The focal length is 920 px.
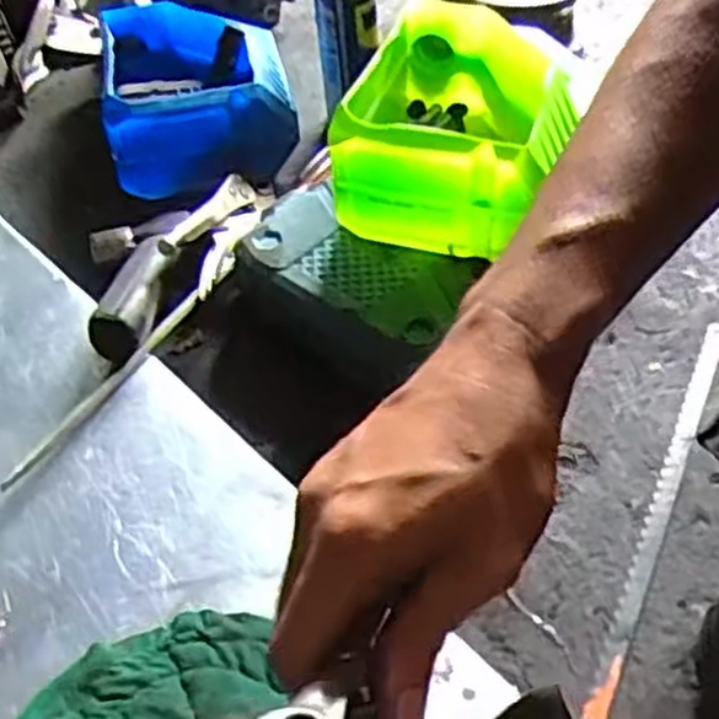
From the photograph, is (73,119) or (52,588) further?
(73,119)

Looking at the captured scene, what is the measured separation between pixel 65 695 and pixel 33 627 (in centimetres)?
4.6

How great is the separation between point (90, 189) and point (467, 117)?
35.2 centimetres

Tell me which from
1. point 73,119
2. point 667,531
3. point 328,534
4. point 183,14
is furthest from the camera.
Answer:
point 73,119

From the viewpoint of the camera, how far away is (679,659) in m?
0.500

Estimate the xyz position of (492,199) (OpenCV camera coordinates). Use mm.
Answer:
(83, -100, 574)

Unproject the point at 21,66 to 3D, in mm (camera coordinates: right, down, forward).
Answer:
(-331, -286, 885)

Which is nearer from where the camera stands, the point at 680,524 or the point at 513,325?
the point at 513,325

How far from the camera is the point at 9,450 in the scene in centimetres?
57.6

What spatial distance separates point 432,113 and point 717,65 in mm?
415

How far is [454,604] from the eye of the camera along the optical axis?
0.303 metres

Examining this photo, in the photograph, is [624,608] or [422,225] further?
[422,225]

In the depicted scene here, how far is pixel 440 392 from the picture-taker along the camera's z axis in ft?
1.013

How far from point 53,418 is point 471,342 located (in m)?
0.365

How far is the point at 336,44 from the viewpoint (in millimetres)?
757

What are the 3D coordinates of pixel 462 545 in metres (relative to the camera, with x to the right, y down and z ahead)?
(0.033, 0.059, 0.296)

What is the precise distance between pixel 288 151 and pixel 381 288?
21.4 centimetres

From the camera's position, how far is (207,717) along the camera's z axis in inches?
17.63

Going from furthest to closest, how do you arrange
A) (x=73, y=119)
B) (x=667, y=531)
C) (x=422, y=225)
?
(x=73, y=119) > (x=422, y=225) > (x=667, y=531)

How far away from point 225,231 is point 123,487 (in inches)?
8.67

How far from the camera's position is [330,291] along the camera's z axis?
0.614 meters

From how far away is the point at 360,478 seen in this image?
0.977 feet

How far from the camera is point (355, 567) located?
0.288 m
